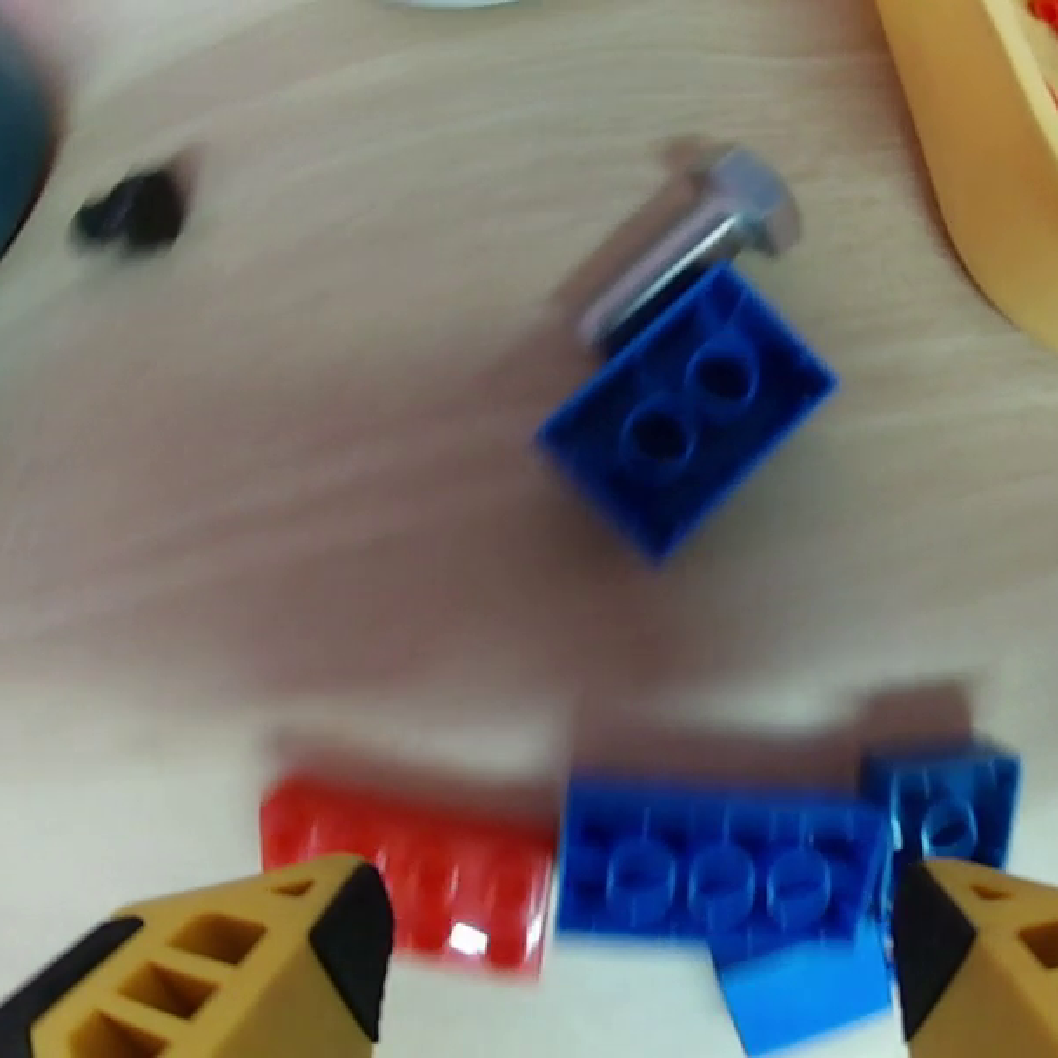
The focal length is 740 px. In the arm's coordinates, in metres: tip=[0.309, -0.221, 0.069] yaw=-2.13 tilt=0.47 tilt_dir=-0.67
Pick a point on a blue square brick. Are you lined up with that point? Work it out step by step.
Blue square brick: at (688, 415)
Where the gripper would land: (633, 798)
Offset right in the image ≈ 0.009 m
Offset up in the image ≈ 0.070 m
Image right, in the arm's axes = (cos(yaw), sin(yaw)) = (cos(-2.13), sin(-2.13)) = (-0.531, -0.848)
Image up, in the arm's axes = (-sin(yaw), cos(yaw)) = (0.848, -0.531)
Move = offset right * image right + offset up * image up = 0.009 * (-0.531, -0.848) + 0.070 * (0.848, -0.531) = (0.055, -0.045) m
New position = tip + move = (0.309, -0.221) + (0.055, -0.045) = (0.364, -0.266) m
Length of the move = sqrt(0.055^2 + (-0.045)^2) = 0.071 m
Lined up (within 0.02 m)? 0.071 >= 0.02, so no
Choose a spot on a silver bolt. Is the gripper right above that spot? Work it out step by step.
Silver bolt: at (691, 244)
Where the gripper would land: (633, 798)
Offset right in the image ≈ 0.011 m
Offset up in the image ≈ 0.105 m
Image right, in the arm's axes = (cos(yaw), sin(yaw)) = (cos(-2.13), sin(-2.13)) = (-0.531, -0.848)
Image up, in the arm's axes = (-sin(yaw), cos(yaw)) = (0.848, -0.531)
Move = offset right * image right + offset up * image up = 0.011 * (-0.531, -0.848) + 0.105 * (0.848, -0.531) = (0.083, -0.065) m
New position = tip + move = (0.309, -0.221) + (0.083, -0.065) = (0.392, -0.286) m
Length of the move = sqrt(0.083^2 + (-0.065)^2) = 0.105 m
Lined up (within 0.02 m)? 0.105 >= 0.02, so no
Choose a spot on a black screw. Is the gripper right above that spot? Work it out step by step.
Black screw: at (134, 209)
Where the gripper would land: (633, 798)
Offset right in the image ≈ -0.117 m
Offset up in the image ≈ 0.125 m
Image right, in the arm's axes = (cos(yaw), sin(yaw)) = (cos(-2.13), sin(-2.13)) = (-0.531, -0.848)
Image up, in the arm's axes = (-sin(yaw), cos(yaw)) = (0.848, -0.531)
Move = offset right * image right + offset up * image up = -0.117 * (-0.531, -0.848) + 0.125 * (0.848, -0.531) = (0.168, 0.033) m
New position = tip + move = (0.309, -0.221) + (0.168, 0.033) = (0.477, -0.188) m
Length of the move = sqrt(0.168^2 + 0.033^2) = 0.171 m
Lined up (within 0.02 m)? 0.171 >= 0.02, so no
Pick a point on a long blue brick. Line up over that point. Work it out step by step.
Long blue brick: at (717, 863)
Where the gripper would land: (633, 798)
Offset right in the image ≈ 0.017 m
Offset up in the image ≈ -0.015 m
Image right, in the arm's axes = (cos(yaw), sin(yaw)) = (cos(-2.13), sin(-2.13)) = (-0.531, -0.848)
Image up, in the arm's axes = (-sin(yaw), cos(yaw)) = (0.848, -0.531)
Move = offset right * image right + offset up * image up = 0.017 * (-0.531, -0.848) + (-0.015) * (0.848, -0.531) = (-0.022, -0.006) m
New position = tip + move = (0.309, -0.221) + (-0.022, -0.006) = (0.287, -0.227) m
Length of the move = sqrt((-0.022)^2 + (-0.006)^2) = 0.023 m
Lined up before the move (within 0.02 m)? 0.023 >= 0.02, so no
